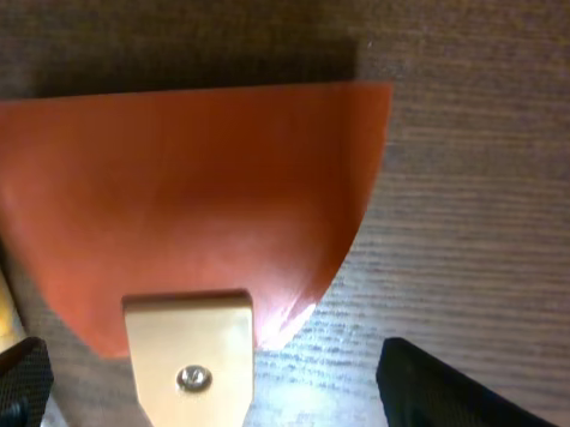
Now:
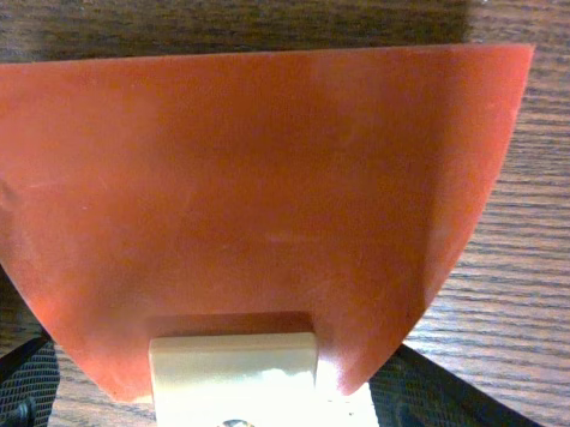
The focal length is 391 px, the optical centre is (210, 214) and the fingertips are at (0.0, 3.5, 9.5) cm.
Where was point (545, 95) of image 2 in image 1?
[420, 113]
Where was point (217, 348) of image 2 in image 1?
[177, 309]
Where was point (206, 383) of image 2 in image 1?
[170, 337]
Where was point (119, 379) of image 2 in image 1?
[103, 337]
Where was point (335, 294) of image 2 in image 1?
[263, 267]
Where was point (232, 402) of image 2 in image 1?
[191, 351]
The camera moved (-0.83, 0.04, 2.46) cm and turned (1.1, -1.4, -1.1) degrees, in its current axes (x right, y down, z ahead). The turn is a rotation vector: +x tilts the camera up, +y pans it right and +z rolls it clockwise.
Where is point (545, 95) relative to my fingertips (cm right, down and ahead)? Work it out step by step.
Match in image 1: (420, 113)
Lens distortion: small
Without the rotation = (420, 113) rotated by (-1.1, 1.4, 1.1) degrees = (433, 124)
Disparity in x = 433 - 545 = -112 px
Pixels from centre = 433 - 210 = 223 px
Depth = (focal length × move right - pixels from centre × move ahead) / disparity = (391 × (-0.83) - 223 × 2.46) / (-112) = (-324.53 - 548.58) / (-112) = -873.11 / (-112) = 7.8 cm
Right of the camera = (x - centre x) × depth / focal length = (545 - 210) × 7.8 / 391 = 6.7 cm
Down from the camera = (y - centre y) × depth / focal length = (95 - 214) × 7.8 / 391 = -2.4 cm
Offset = (right, down, depth) - fingertips = (6.7, -2.4, 7.8) - (0.0, 3.5, 9.5) = (6.7, -5.9, -1.7) cm
Between the fingers? no
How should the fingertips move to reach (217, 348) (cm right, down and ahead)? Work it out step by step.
Match in image 1: (177, 309)
Lens distortion: small
Without the rotation = (177, 309) rotated by (-1.1, 1.4, 1.1) degrees = (185, 316)
Disparity in x = 185 - 217 = -32 px
Pixels from centre = 185 - 210 = -25 px
Depth = (focal length × move right - pixels from centre × move ahead) / disparity = (391 × (-0.83) - (-25) × 2.46) / (-32) = (-324.53 - (-61.5)) / (-32) = -263.03 / (-32) = 8.2 cm
Right of the camera = (x - centre x) × depth / focal length = (217 - 210) × 8.2 / 391 = 0.1 cm
Down from the camera = (y - centre y) × depth / focal length = (348 - 214) × 8.2 / 391 = 2.8 cm
Offset = (right, down, depth) - fingertips = (0.1, 2.8, 8.2) - (0.0, 3.5, 9.5) = (0.1, -0.7, -1.3) cm
Between the fingers? maybe
